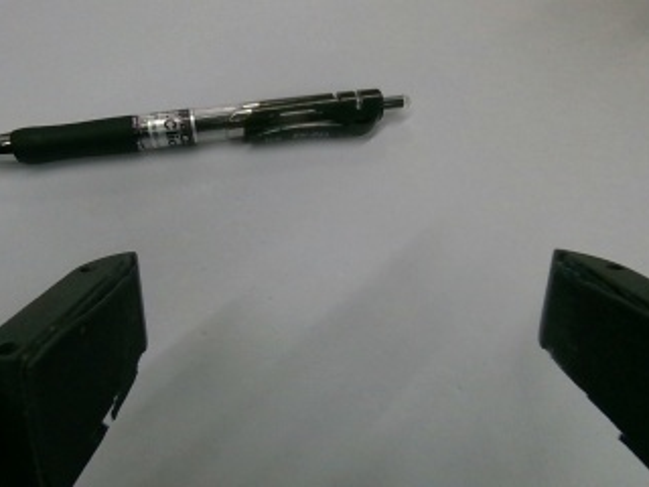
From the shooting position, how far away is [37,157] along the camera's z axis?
13.7cm

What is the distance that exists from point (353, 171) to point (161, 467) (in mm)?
107

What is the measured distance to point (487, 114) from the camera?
175 mm

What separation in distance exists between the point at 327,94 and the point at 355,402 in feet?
0.34

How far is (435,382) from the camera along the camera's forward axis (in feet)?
0.41

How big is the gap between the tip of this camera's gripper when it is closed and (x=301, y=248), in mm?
28

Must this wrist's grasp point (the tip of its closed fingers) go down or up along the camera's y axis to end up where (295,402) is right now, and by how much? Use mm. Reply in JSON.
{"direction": "down", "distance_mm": 35}

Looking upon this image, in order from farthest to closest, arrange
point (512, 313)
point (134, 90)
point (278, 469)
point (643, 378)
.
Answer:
point (134, 90), point (512, 313), point (278, 469), point (643, 378)

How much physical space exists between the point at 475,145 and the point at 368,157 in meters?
0.04

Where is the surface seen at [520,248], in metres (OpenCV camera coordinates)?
(0.064, 0.002, 0.148)

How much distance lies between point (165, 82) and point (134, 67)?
15mm

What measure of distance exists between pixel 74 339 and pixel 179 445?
62 mm

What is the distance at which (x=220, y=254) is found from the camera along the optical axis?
0.14 metres

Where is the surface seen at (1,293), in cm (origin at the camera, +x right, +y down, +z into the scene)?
(-9.5, 1.5, 12.2)

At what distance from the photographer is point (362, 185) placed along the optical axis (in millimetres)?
153

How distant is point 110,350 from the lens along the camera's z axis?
0.07m

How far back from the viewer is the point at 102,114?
0.512 ft

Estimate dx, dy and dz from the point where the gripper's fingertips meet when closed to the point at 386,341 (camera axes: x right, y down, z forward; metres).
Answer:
(0.015, 0.021, 0.015)

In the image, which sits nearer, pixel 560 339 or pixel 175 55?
pixel 560 339

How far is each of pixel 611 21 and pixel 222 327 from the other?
0.22 meters

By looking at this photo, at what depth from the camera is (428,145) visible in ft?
0.54

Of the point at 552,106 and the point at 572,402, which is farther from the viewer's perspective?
the point at 552,106

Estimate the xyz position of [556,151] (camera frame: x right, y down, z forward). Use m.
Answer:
(0.086, -0.034, 0.169)

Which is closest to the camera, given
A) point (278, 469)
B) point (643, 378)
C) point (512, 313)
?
point (643, 378)

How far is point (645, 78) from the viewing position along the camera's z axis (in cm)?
19.3

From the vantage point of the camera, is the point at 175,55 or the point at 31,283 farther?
the point at 175,55

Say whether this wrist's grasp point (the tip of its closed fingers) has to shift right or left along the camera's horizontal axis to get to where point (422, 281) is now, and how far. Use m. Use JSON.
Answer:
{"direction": "right", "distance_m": 0.028}
